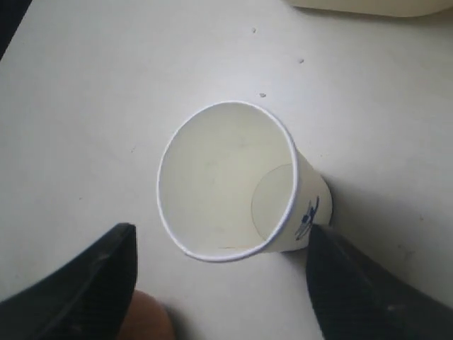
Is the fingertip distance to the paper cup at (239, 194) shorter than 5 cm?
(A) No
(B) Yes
A
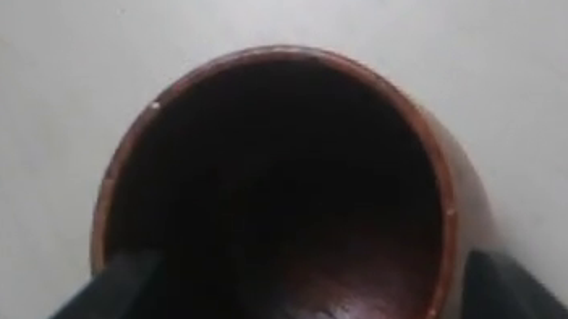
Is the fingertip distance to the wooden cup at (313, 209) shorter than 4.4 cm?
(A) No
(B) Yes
A
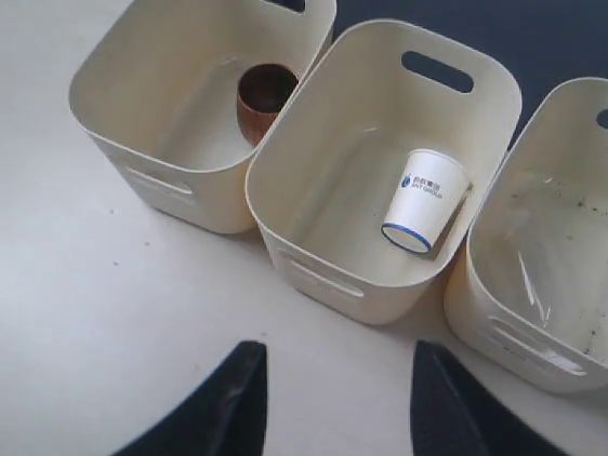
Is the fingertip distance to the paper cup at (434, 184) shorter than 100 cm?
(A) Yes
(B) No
A
